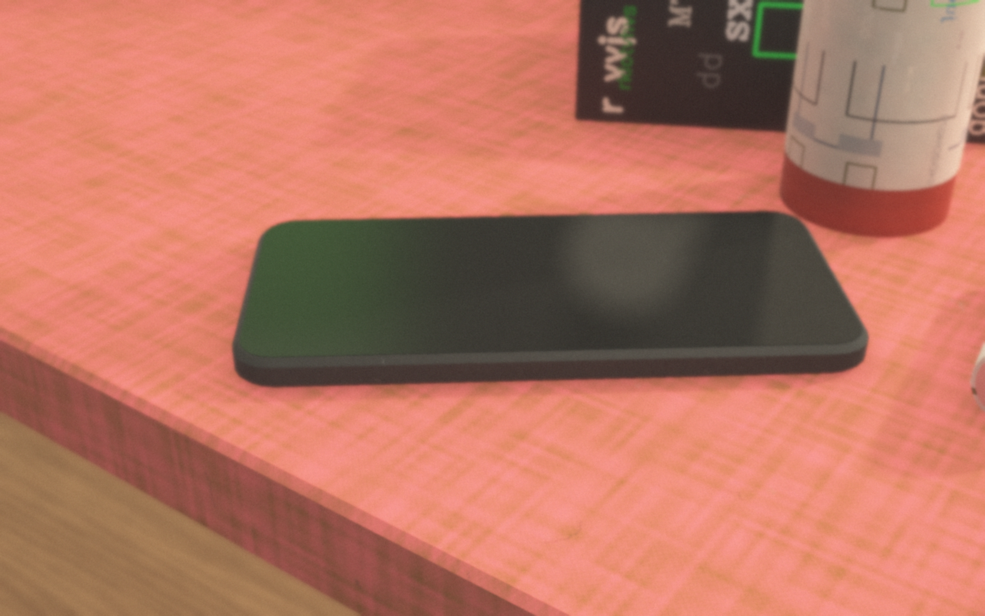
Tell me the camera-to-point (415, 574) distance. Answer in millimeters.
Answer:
242
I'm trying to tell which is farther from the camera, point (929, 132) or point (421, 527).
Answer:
point (929, 132)
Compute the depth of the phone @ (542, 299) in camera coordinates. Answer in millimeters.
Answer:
302
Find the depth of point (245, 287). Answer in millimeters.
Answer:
324
